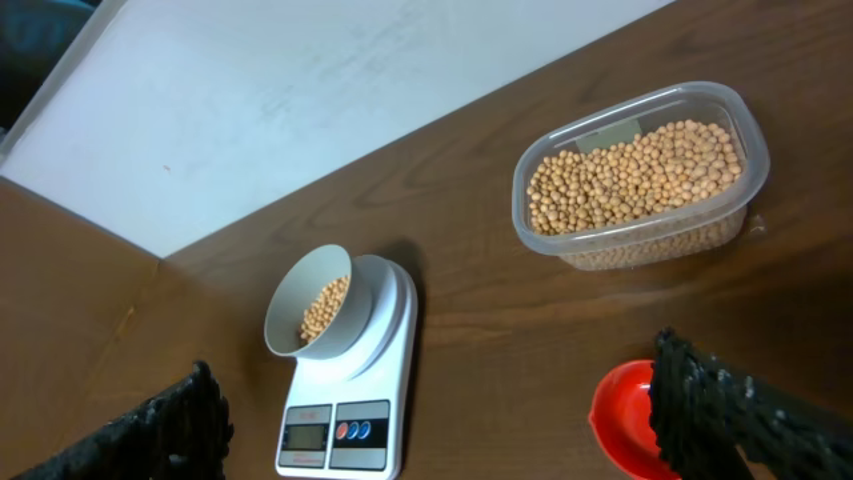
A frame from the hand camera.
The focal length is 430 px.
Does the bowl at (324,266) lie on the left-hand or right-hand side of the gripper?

Easy: left.

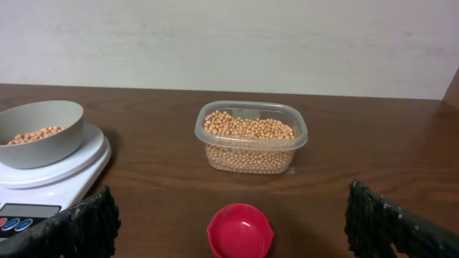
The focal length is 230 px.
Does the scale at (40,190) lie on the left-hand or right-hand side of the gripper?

Easy: left.

